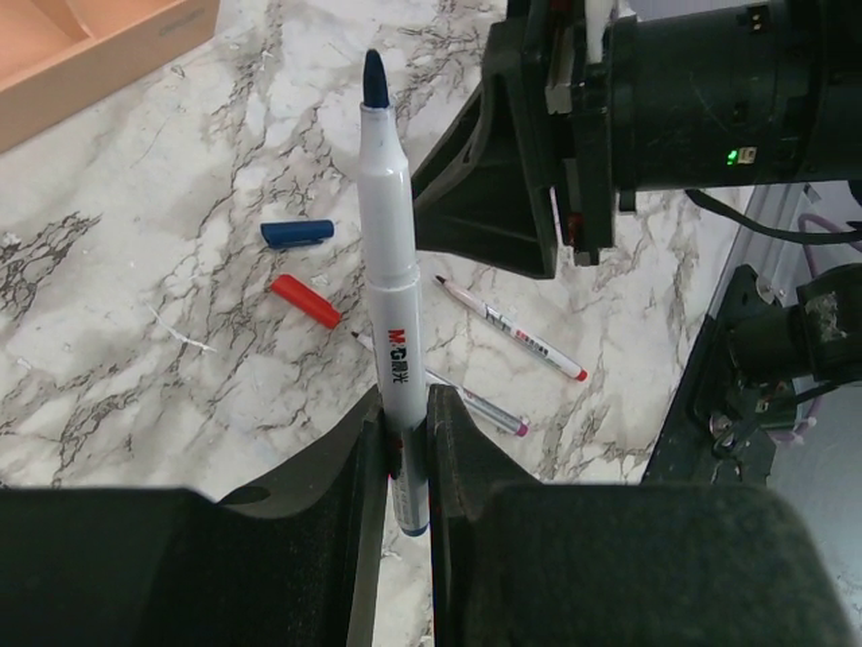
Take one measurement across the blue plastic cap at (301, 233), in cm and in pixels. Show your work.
Real span ≈ 4.1 cm
Endpoints: (263, 236), (333, 232)
Span in the image = √((333 − 263)² + (236 − 232)²) = 70 px
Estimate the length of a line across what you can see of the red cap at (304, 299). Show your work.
Real span ≈ 4.1 cm
Endpoints: (276, 280), (338, 321)
Span in the image = √((338 − 276)² + (321 − 280)²) = 74 px
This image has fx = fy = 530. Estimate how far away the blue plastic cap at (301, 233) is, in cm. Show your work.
Distance = focal length × real span ÷ span in the image = 530 × 4.1 ÷ 70 = 31.0 cm
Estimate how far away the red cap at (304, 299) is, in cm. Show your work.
Distance = focal length × real span ÷ span in the image = 530 × 4.1 ÷ 74 = 29.4 cm
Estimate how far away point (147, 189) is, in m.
0.277
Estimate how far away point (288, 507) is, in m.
0.066
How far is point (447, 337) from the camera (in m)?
0.347
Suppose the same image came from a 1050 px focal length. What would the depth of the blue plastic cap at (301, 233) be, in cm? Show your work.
Distance = focal length × real span ÷ span in the image = 1050 × 4.1 ÷ 70 = 61.5 cm
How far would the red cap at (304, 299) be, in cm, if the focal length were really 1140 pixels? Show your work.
Distance = focal length × real span ÷ span in the image = 1140 × 4.1 ÷ 74 = 63.2 cm
